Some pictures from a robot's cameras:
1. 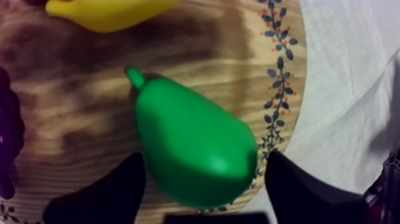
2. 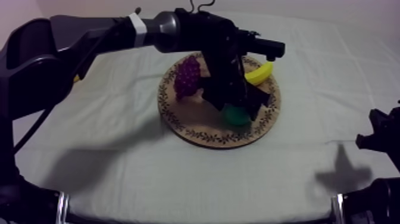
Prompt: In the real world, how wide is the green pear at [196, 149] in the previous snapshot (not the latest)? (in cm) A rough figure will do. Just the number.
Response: 7

